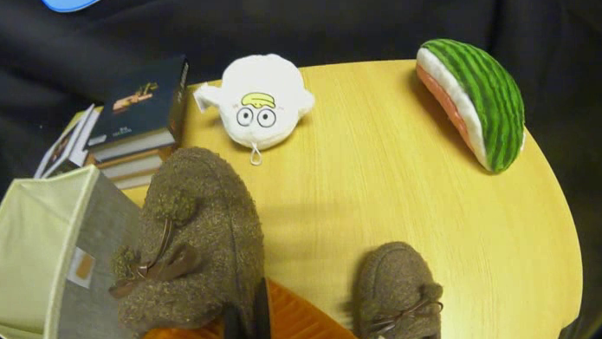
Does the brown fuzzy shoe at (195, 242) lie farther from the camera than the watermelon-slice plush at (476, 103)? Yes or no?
no
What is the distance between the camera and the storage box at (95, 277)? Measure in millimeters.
Around 210 mm.
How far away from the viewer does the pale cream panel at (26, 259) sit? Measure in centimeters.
25.1 cm from the camera.
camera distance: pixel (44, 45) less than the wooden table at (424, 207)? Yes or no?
no
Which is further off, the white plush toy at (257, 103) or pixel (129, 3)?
Pixel (129, 3) sits farther back.
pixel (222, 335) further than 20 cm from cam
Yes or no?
no
